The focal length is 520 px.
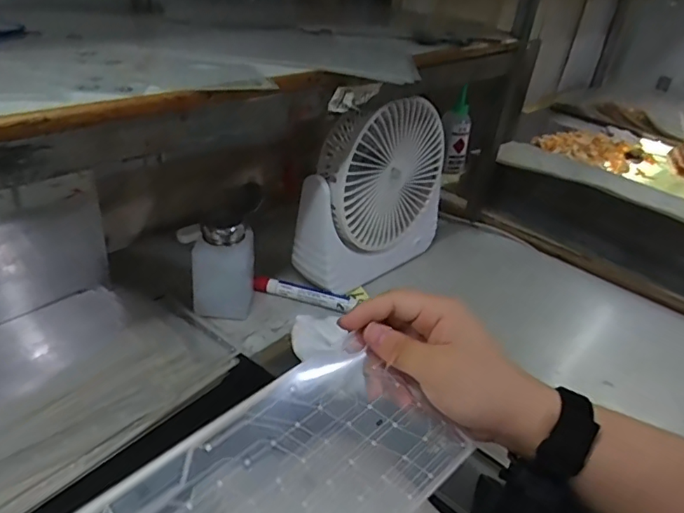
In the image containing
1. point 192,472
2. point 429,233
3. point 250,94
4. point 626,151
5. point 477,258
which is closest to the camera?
point 192,472

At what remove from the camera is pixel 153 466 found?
0.282 metres

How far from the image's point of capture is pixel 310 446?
317 mm

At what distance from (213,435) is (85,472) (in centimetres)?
12.5

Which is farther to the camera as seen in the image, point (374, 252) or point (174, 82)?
point (374, 252)

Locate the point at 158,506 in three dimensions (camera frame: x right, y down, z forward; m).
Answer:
(-0.096, 0.131, 0.273)

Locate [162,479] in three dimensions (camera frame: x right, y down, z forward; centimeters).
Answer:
(-9.7, 12.0, 28.0)

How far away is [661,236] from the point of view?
0.684 meters

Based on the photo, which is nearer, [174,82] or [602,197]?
[174,82]

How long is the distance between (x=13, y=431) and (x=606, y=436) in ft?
1.282

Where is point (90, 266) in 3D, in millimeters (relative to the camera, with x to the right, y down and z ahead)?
(-243, 10, 502)

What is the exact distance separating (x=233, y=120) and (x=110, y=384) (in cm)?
22.5

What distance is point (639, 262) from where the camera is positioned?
702 mm

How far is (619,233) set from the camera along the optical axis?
72.0cm

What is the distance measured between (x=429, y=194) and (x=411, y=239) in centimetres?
5.8

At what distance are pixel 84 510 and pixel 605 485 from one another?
1.009ft

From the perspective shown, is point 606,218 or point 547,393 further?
point 606,218

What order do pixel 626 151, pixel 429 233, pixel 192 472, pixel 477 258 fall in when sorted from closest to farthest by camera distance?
pixel 192 472 → pixel 429 233 → pixel 477 258 → pixel 626 151

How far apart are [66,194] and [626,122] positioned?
1.635 meters

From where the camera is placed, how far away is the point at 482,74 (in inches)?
23.84

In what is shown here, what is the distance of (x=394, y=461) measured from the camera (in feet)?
1.061

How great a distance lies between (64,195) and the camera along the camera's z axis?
1.469ft

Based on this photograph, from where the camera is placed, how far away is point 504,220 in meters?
0.815
